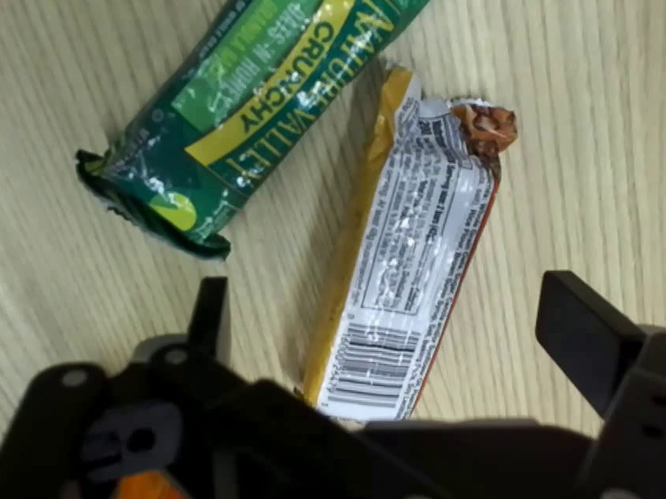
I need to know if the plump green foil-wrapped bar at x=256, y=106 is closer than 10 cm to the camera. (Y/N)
N
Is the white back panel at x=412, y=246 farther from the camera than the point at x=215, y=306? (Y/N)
Y
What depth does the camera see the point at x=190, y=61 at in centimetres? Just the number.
15.5
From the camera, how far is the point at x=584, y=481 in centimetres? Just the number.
7.8
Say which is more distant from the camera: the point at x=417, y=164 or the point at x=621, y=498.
point at x=417, y=164
